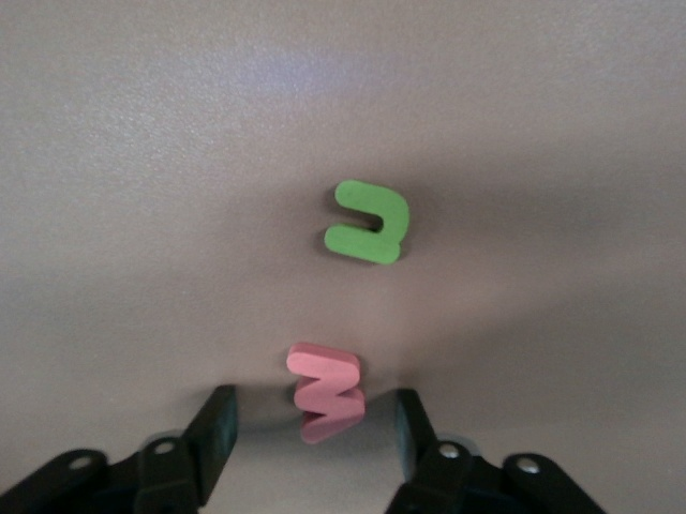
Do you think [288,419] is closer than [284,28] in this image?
No

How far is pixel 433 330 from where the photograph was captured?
0.145m

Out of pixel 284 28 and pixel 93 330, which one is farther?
pixel 93 330

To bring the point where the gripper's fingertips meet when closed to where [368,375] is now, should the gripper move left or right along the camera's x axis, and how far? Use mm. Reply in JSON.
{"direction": "right", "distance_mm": 19}

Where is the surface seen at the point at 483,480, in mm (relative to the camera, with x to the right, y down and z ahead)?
(36, 58, 107)

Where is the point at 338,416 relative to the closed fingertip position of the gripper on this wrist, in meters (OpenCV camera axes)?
(0.008, -0.004, -0.018)

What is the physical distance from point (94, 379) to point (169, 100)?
0.343 feet

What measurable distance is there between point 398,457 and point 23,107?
0.177 metres

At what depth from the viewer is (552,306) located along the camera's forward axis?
0.142 meters

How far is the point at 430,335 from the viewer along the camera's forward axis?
0.145m

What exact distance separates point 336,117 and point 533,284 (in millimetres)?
86

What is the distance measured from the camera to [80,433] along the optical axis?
6.19 inches

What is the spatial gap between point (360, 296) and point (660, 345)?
0.351 ft

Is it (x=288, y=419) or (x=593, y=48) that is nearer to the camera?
(x=593, y=48)

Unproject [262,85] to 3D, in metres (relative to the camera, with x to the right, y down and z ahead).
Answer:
(-0.026, -0.054, 0.129)

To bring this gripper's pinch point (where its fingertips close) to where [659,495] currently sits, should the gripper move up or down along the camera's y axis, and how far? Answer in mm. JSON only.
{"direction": "down", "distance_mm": 30}

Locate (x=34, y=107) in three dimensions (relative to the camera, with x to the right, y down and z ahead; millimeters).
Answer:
(-100, -49, 133)

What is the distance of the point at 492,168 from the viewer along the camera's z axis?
0.133 metres

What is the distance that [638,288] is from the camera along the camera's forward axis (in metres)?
0.140

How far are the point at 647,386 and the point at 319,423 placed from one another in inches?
4.66

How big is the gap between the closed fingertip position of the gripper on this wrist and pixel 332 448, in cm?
1.5

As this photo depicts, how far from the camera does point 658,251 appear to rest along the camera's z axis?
137mm

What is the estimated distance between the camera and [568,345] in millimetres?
145

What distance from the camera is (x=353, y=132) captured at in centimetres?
13.2

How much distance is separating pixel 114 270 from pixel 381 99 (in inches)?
4.22
